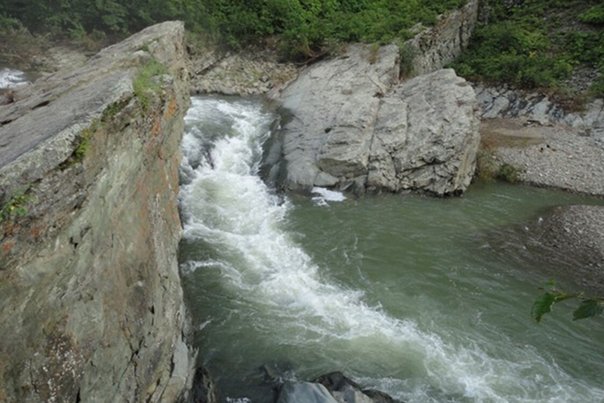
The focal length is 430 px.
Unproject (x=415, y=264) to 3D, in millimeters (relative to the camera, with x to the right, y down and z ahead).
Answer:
(2890, 1603, 11083)

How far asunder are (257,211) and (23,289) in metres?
9.22

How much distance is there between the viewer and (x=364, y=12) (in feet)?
85.0

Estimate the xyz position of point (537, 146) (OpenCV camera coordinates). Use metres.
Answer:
(9.71, -2.28, 17.93)

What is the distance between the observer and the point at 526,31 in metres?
25.5

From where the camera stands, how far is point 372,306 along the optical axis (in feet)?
30.6

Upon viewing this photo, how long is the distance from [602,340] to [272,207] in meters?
8.70

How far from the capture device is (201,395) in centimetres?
679

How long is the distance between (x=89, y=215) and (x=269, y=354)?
14.7 feet

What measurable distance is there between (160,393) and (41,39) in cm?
2430

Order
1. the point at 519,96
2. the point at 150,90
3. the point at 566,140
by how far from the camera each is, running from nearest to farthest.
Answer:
the point at 150,90
the point at 566,140
the point at 519,96

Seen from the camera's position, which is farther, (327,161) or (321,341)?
(327,161)

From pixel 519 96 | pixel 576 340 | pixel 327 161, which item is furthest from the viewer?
pixel 519 96

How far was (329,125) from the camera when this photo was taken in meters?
16.5

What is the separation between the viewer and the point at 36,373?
3.91m

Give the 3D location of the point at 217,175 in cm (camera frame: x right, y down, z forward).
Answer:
(-284, -89, 1463)

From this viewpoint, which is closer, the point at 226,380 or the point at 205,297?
the point at 226,380

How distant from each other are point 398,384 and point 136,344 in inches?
174

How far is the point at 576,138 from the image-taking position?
59.7 ft

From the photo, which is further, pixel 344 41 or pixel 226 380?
pixel 344 41

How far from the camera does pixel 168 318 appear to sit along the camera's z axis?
6785mm

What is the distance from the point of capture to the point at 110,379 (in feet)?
16.1

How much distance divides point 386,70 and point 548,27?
12877 millimetres
